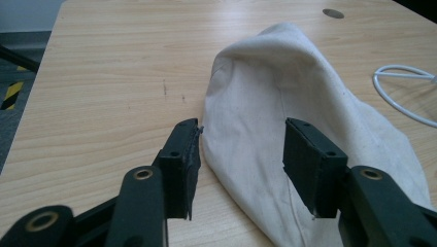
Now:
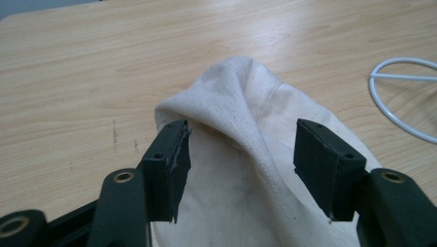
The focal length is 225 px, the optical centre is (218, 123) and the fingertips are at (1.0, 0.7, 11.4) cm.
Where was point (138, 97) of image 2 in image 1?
[183, 66]
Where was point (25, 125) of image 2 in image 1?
[88, 73]
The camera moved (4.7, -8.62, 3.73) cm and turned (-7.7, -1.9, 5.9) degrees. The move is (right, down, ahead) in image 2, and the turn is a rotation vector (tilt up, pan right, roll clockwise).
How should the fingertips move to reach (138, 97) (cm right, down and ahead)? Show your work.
Match in image 1: (183, 66)
Lens distortion: small
Without the rotation = (183, 66) rotated by (7.7, 1.9, -5.9) degrees = (182, 37)
Disparity in y = 37 - 97 = -60 px
Pixels from centre = 37 - 123 = -86 px
Depth = (focal length × move down - pixels from centre × move ahead) / disparity = (225 × (-8.62) - (-86) × 3.73) / (-60) = (-1939.5 - (-320.78)) / (-60) = -1618.72 / (-60) = 27.0 cm
Right of the camera = (x - centre x) × depth / focal length = (138 - 218) × 27.0 / 225 = -9.6 cm
Down from the camera = (y - centre y) × depth / focal length = (97 - 123) × 27.0 / 225 = -3.1 cm
From the fingertips = (right, down, depth) - fingertips = (-9.6, -3.1, 27.0) - (1.0, 0.7, 11.4) = (-10.6, -3.8, 15.6) cm
Is that point where the fingertips would close? no
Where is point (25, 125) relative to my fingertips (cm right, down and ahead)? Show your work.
Match in image 1: (88, 73)
Lens distortion: small
Without the rotation = (88, 73) rotated by (7.7, 1.9, -5.9) degrees = (87, 55)
Disparity in y = 55 - 125 = -70 px
Pixels from centre = 55 - 123 = -68 px
Depth = (focal length × move down - pixels from centre × move ahead) / disparity = (225 × (-8.62) - (-68) × 3.73) / (-70) = (-1939.5 - (-253.64)) / (-70) = -1685.86 / (-70) = 24.1 cm
Right of the camera ≈ -21.0 cm
Down from the camera ≈ 0.2 cm
From the fingertips = (right, down, depth) - fingertips = (-21.0, 0.2, 24.1) - (1.0, 0.7, 11.4) = (-22.0, -0.5, 12.7) cm
Is that point where the fingertips would close? no
